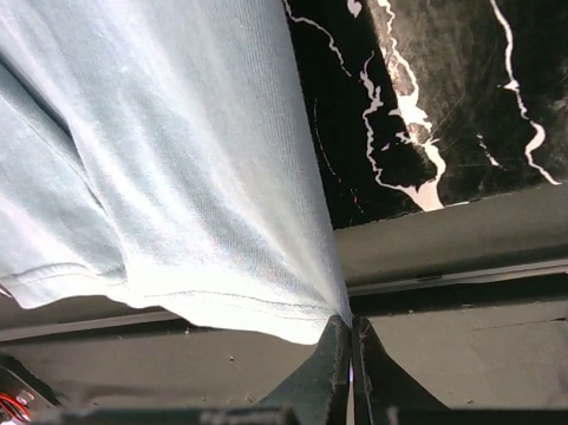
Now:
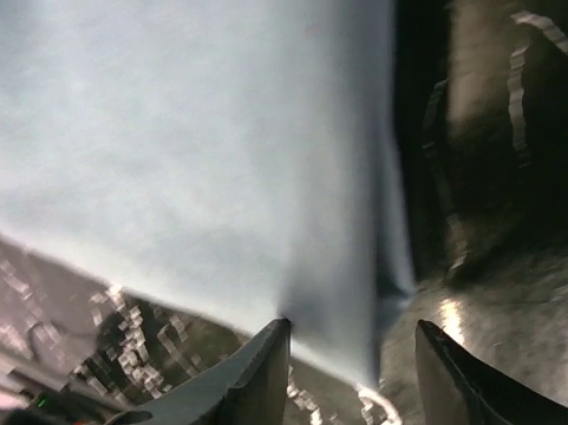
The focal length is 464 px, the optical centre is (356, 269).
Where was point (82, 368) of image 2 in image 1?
out of view
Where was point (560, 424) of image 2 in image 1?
on the gripper
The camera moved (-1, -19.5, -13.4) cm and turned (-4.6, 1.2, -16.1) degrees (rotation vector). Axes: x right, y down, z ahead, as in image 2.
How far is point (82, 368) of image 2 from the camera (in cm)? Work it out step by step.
Same point in image 1: out of view, so can't triangulate
Depth by eye ≈ 43.2 cm
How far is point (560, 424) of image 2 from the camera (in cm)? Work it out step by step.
Same point in image 1: it moves with the camera, so can't triangulate
Depth by eye ≈ 6.9 cm
